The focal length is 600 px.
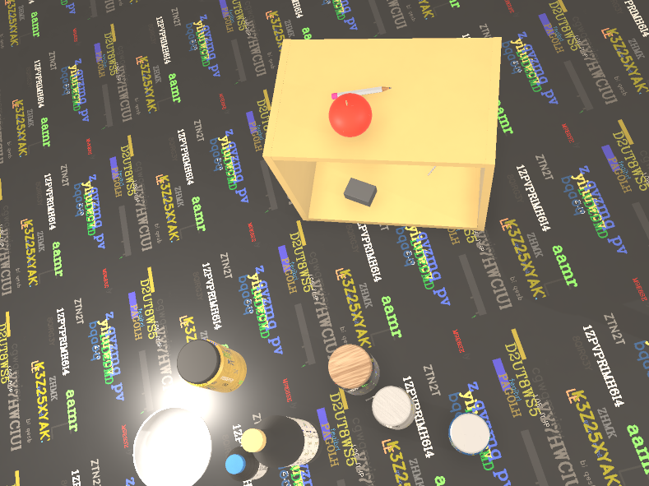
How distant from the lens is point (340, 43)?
3.259 feet

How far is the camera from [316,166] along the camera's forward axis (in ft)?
4.069

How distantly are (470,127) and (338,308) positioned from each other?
433 millimetres

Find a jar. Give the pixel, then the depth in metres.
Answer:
[469, 433], 0.937 metres

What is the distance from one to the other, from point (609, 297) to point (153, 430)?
85.9 cm

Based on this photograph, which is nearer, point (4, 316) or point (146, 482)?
point (146, 482)

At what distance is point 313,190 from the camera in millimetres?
1224

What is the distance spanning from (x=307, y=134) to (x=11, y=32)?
1039 millimetres

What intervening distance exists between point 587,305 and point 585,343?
6.8 centimetres

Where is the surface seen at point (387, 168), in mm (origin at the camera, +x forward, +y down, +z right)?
(1208, -150, 127)

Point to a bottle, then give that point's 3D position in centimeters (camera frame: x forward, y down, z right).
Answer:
[244,465], at (98.3, 36.3, -13.0)

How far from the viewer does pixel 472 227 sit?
1136mm

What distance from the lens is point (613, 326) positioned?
1046mm

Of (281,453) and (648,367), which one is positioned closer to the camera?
(281,453)

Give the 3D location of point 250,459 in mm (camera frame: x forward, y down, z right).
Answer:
(999, 358, -123)

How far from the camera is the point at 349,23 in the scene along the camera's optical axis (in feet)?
4.439

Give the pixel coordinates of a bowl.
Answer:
(172, 449)

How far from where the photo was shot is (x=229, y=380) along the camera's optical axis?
107.2 cm

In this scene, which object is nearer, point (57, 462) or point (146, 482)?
point (146, 482)

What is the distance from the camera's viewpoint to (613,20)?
1.231m
